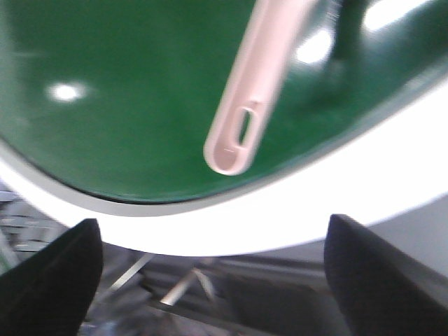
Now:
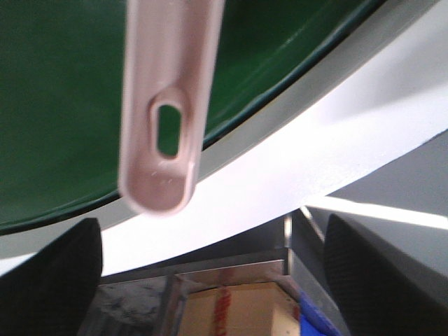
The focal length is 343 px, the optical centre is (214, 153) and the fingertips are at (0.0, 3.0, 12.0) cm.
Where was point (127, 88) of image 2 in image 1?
[231, 92]
